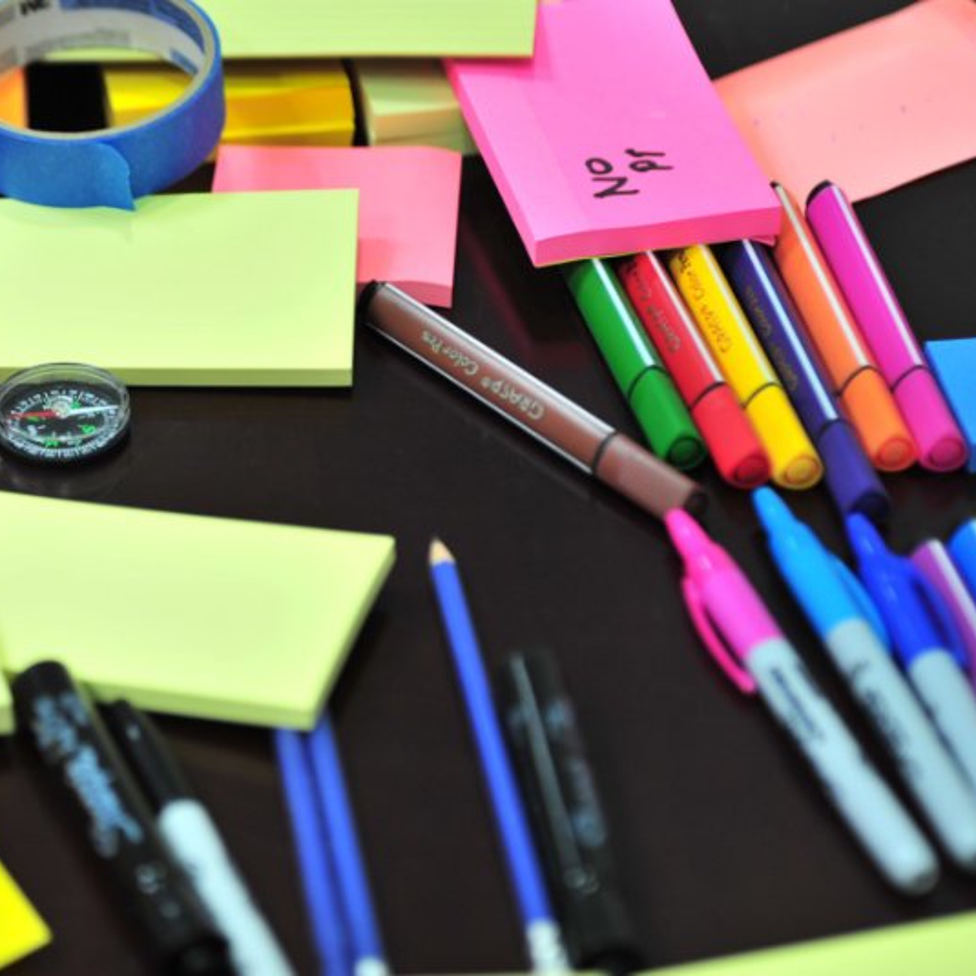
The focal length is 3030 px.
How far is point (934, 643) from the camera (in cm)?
80.3
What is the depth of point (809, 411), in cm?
87.2
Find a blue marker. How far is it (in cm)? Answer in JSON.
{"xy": [878, 685], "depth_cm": 79.2}
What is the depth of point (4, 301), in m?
0.93
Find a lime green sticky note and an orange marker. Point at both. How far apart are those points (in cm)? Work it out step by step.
Lime green sticky note: at (157, 601), depth ≈ 83.1 cm
Orange marker: at (841, 343), depth ≈ 88.8 cm
Difference in the image plane ≈ 21.3 cm
Depth difference = 88.8 − 83.1 = 5.7 cm
Total distance = √(difference in the image plane² + depth difference²) = √(21.3² + 5.7²) = 22.0 cm
